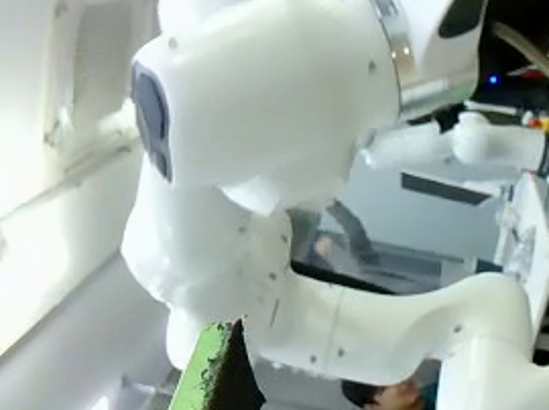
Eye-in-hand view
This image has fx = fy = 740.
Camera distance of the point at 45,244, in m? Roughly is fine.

3.11 m.

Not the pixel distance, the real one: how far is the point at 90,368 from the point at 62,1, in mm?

1917 mm.

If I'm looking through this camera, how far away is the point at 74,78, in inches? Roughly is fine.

120 in.

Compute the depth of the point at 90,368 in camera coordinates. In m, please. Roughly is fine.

3.78 m.

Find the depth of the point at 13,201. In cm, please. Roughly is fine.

283 cm.

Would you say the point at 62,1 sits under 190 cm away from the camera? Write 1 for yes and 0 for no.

0

